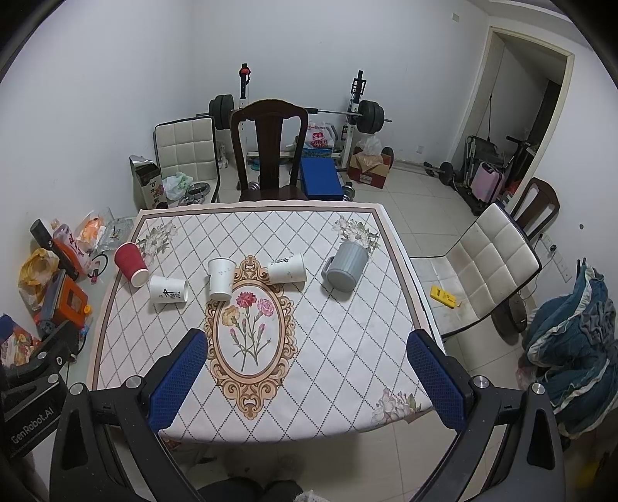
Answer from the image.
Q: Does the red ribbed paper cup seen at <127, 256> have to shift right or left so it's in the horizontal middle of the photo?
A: right
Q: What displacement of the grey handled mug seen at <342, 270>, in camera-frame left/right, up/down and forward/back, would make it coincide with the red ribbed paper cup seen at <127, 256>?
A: left 0.570 m, then up 0.034 m, then back 0.037 m
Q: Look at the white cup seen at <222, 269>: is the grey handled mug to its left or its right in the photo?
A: right
